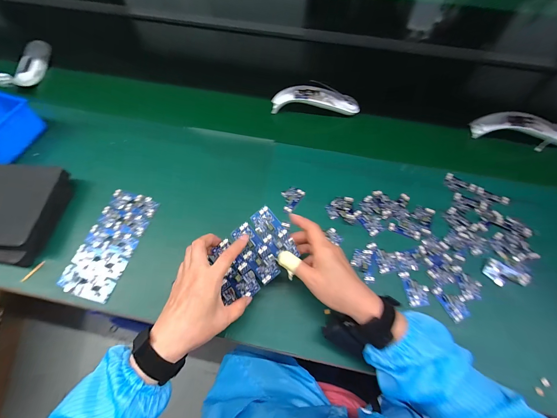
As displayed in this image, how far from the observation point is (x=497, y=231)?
18.25 inches

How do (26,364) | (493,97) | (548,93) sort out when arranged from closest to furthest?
(26,364), (548,93), (493,97)

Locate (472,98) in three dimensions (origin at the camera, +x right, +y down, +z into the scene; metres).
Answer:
(1.196, -0.679, 1.564)

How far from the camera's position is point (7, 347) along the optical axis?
102.2cm

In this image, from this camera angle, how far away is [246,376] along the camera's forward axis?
49.7 cm

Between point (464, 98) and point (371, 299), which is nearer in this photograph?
point (371, 299)

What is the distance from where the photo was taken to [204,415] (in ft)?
1.506

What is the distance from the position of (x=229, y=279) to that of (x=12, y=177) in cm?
42.0

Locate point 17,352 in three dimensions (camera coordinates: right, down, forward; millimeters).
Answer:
(-1073, 589, 1040)

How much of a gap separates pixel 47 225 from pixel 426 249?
66.3 centimetres

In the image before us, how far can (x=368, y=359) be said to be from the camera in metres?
0.321

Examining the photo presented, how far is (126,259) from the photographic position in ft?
1.428

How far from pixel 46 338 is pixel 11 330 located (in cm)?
12.4

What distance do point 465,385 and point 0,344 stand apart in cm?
154.1

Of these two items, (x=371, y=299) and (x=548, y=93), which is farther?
(x=548, y=93)

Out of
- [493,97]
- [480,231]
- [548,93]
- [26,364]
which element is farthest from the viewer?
[493,97]

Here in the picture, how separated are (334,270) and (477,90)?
1798 mm

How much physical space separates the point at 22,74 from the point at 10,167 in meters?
0.359

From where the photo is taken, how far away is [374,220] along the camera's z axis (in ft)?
1.545

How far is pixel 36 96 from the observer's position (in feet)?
2.111

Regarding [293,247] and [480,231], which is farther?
[480,231]

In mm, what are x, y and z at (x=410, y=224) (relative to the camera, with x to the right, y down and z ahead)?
(247, 29, 474)

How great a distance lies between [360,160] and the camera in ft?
1.883
